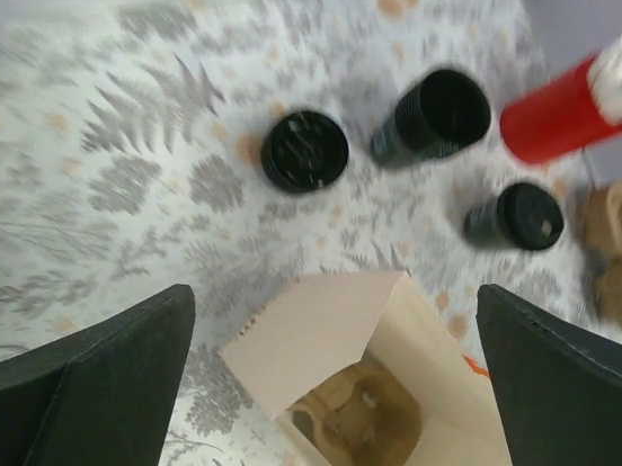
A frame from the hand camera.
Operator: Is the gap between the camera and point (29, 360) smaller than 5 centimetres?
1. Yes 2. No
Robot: 2.
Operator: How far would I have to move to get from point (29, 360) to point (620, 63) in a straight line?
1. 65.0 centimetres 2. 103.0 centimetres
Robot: 1.
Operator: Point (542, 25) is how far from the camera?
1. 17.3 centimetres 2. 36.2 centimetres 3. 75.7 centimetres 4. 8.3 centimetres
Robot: 3.
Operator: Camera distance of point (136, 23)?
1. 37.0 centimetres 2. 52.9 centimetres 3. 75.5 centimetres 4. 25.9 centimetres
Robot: 2.
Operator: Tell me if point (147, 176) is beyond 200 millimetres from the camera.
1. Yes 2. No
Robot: 1.
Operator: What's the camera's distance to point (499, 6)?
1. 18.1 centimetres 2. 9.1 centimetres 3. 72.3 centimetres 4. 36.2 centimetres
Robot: 3.
